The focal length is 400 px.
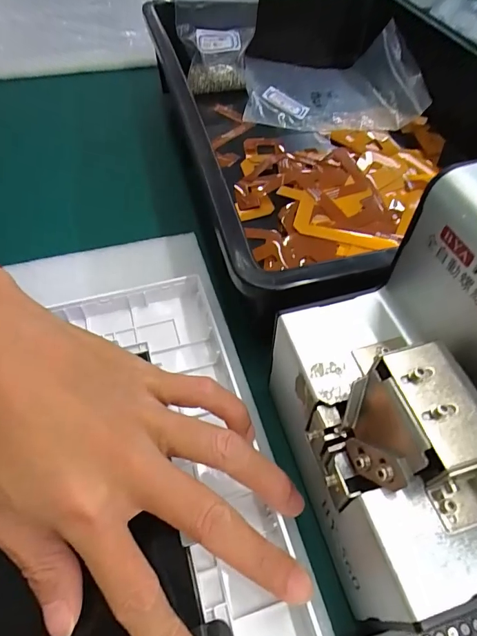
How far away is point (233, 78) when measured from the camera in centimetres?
47.1

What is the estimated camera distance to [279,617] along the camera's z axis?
0.580ft

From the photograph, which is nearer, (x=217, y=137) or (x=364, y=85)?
(x=217, y=137)

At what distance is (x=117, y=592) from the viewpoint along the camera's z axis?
152mm

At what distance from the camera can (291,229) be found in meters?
0.326

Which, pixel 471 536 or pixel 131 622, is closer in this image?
pixel 471 536

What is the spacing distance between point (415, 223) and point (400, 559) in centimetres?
12.5

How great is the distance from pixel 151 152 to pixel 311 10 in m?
0.265

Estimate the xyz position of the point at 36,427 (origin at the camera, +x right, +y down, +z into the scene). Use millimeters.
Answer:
(-75, 41, 150)

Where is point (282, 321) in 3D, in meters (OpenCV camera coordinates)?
(0.021, 0.002, 0.190)

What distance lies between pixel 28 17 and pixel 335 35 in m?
0.440

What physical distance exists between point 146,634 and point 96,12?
69.4 centimetres

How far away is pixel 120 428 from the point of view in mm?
165

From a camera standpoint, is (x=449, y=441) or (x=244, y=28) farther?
(x=244, y=28)

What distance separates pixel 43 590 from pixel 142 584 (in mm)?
44

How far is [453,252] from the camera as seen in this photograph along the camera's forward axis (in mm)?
147

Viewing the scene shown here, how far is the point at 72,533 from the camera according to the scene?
0.487 ft

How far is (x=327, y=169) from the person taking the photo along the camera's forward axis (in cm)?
36.7

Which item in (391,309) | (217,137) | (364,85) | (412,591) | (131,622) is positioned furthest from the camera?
(364,85)

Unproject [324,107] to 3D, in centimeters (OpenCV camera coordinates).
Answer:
(9.7, -23.6, 45.3)

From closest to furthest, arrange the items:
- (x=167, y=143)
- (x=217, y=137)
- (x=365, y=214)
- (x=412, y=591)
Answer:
(x=412, y=591)
(x=365, y=214)
(x=217, y=137)
(x=167, y=143)

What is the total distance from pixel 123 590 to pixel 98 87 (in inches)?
21.42

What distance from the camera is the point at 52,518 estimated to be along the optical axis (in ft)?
0.482
